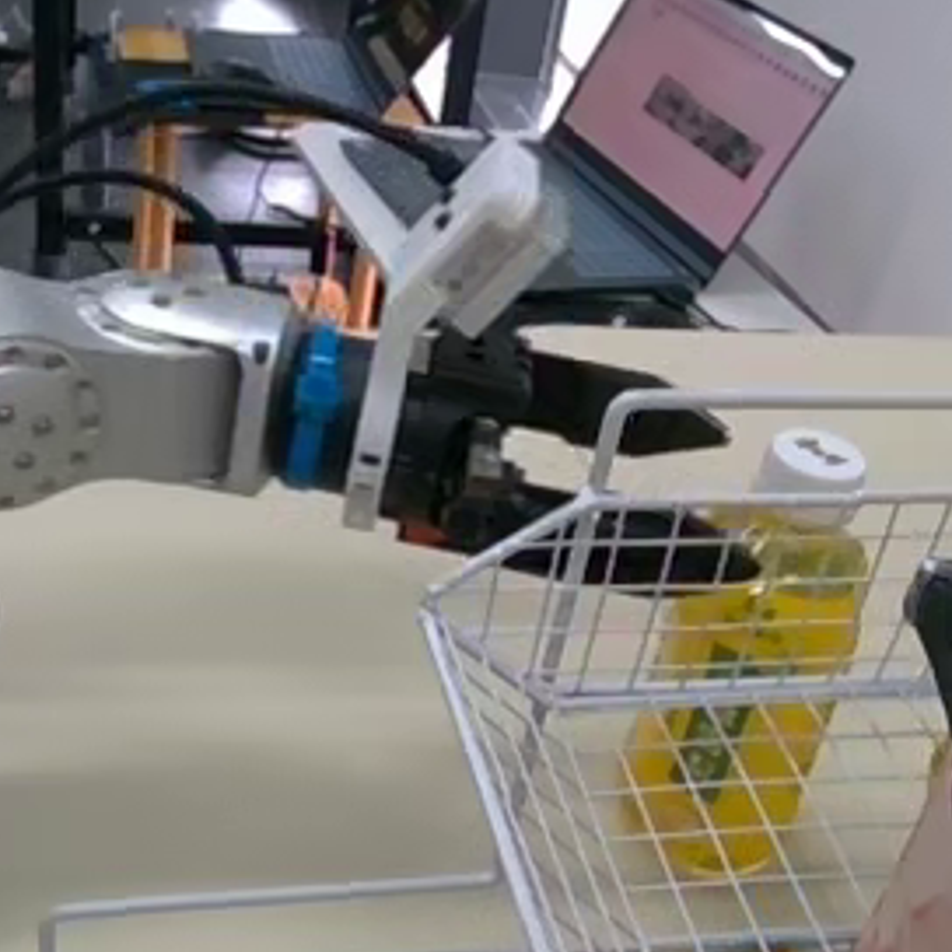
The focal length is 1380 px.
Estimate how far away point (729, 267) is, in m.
1.231
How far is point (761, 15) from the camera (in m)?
1.146
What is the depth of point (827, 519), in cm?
40.4
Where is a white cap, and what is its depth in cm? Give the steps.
Pixel: (806, 463)
Edges: (766, 449), (860, 496)
Apparent span = sqrt((860 - 766)^2 + (496 - 449)^2) = 105 px
Real span ≈ 3.0 cm
Distance from the camera = focal length * real span / apparent span = 1380 * 3.0 / 105 = 39.4 cm
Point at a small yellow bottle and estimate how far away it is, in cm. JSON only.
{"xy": [719, 778], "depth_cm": 44.1}
